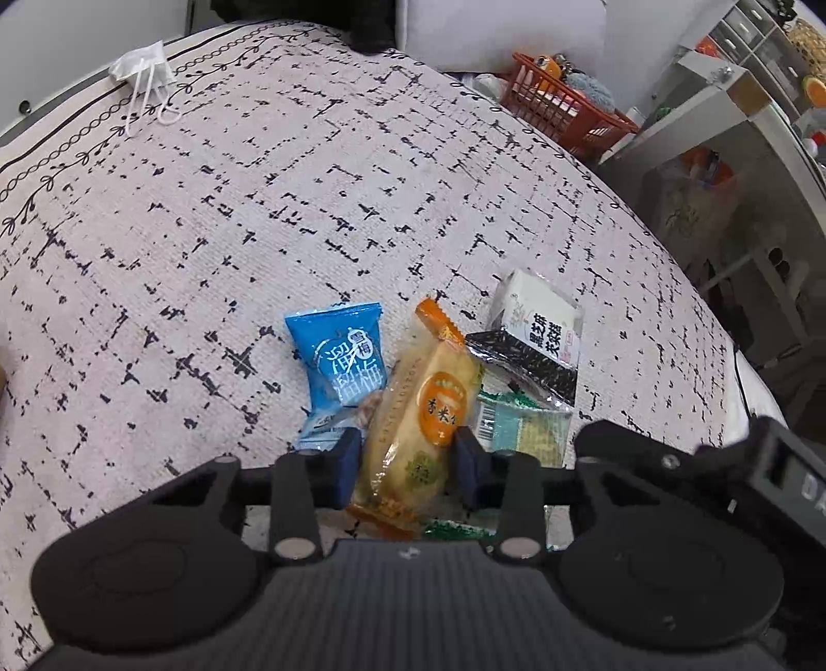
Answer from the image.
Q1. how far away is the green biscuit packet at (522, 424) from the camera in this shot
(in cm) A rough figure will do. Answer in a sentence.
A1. In this image, the depth of the green biscuit packet at (522, 424) is roughly 18 centimeters.

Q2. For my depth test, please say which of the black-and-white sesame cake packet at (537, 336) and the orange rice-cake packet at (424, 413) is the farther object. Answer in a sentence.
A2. Of the pair the black-and-white sesame cake packet at (537, 336) and the orange rice-cake packet at (424, 413), the one farther out is the black-and-white sesame cake packet.

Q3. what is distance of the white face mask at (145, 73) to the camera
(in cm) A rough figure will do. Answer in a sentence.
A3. Seen from the camera, the white face mask at (145, 73) lies at a depth of 19 centimeters.

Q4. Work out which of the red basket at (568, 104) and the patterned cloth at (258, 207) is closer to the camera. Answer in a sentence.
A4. Between the red basket at (568, 104) and the patterned cloth at (258, 207), the one closer to the camera is the patterned cloth.

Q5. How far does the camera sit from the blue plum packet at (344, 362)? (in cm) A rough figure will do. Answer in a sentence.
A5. The range from the camera to the blue plum packet at (344, 362) is 17 centimeters.

